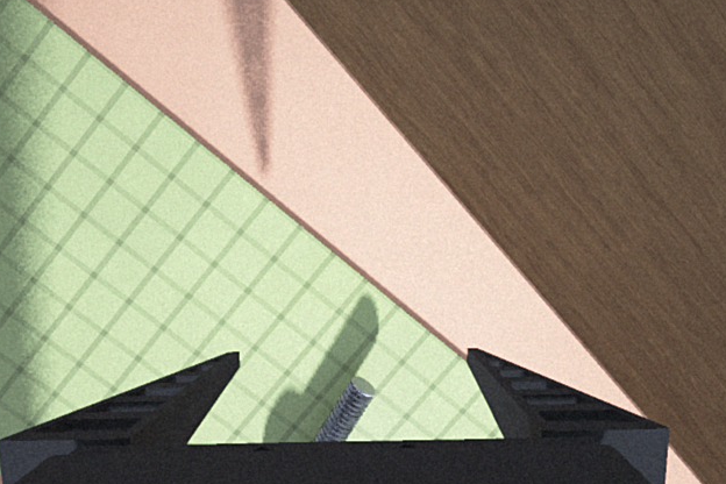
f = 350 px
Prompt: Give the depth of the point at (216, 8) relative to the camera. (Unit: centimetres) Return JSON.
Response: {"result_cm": 18.5}

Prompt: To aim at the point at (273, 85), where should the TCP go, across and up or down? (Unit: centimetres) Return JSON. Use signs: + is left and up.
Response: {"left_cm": 4.5, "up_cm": 13.5}

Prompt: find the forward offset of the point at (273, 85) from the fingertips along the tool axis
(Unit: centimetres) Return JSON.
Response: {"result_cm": 4.4}

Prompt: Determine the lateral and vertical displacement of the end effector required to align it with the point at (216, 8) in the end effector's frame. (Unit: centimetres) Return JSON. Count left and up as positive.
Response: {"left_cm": 7.4, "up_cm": 17.4}

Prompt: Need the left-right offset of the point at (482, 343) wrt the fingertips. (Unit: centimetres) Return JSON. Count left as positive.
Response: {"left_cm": -7.4}

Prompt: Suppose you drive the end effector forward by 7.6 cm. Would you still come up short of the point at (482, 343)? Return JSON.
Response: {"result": false}

